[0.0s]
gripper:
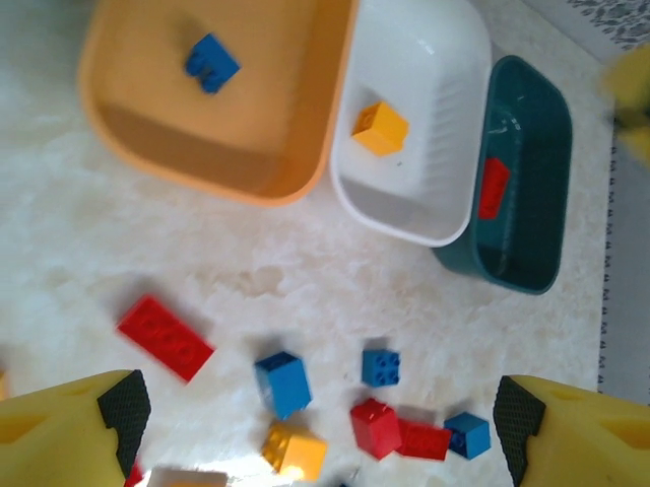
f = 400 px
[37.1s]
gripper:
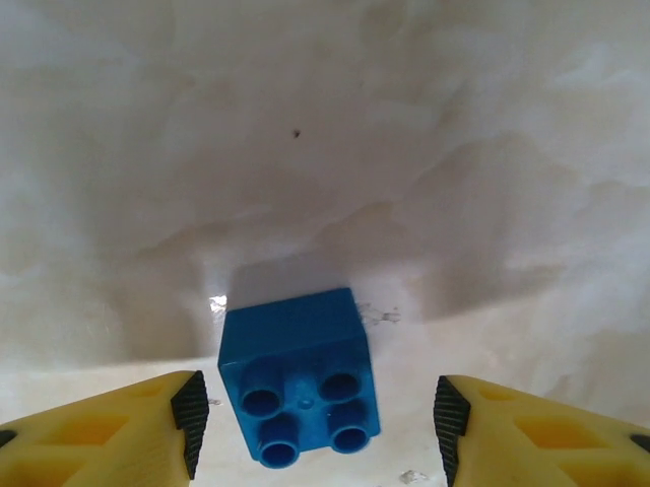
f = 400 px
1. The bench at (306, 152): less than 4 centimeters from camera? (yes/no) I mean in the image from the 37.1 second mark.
no
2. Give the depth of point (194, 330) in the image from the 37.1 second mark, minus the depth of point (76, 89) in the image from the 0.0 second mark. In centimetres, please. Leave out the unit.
-17.4
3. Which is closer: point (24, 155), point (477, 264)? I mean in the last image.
point (24, 155)
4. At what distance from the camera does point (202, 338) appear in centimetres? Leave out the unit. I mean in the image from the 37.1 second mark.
10.0
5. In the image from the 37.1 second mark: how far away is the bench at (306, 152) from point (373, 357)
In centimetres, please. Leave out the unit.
6.0
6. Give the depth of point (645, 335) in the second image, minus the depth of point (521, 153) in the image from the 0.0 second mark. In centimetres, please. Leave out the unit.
-39.3
